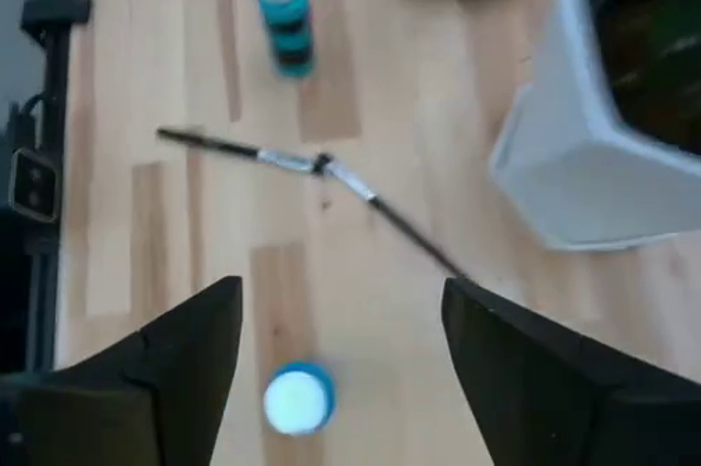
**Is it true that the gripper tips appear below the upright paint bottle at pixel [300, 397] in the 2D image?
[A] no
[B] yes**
[A]

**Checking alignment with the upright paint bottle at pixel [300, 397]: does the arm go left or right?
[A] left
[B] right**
[A]

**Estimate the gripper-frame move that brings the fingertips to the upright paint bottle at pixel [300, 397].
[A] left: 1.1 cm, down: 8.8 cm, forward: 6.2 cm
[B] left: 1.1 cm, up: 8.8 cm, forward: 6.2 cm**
[A]

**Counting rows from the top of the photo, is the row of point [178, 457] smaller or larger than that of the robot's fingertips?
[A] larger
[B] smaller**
[A]

